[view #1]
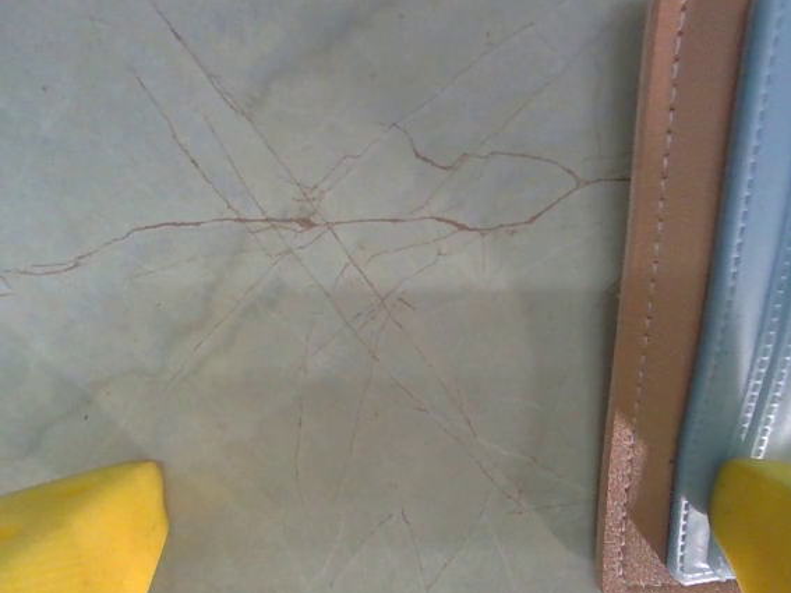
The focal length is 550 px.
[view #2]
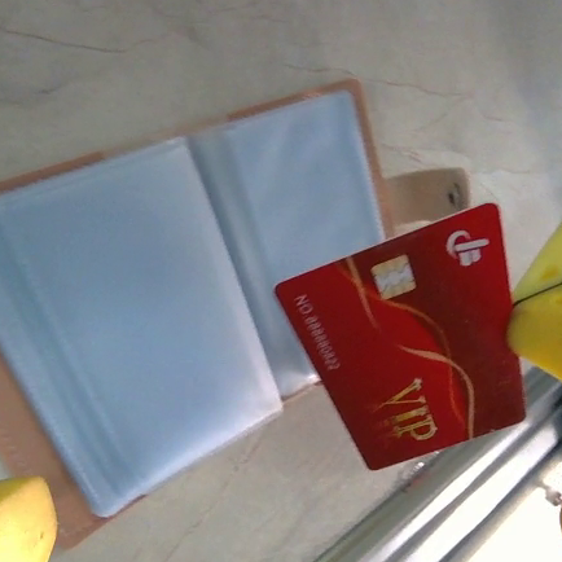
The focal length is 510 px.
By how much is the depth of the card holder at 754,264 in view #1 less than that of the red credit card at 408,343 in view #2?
59 mm.
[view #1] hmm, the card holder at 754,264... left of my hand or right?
Right.
